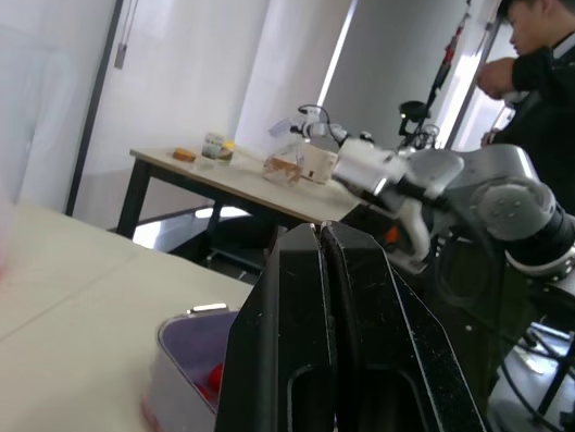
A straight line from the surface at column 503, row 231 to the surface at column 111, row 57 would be 1180 millimetres long.
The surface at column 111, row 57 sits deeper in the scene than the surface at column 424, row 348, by 1131 millimetres.
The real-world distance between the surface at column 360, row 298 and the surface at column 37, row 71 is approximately 423 millimetres.
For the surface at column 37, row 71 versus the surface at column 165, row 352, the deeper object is the surface at column 37, row 71.
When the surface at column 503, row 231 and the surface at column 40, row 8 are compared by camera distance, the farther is the surface at column 40, row 8.
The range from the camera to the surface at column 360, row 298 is 66 millimetres.
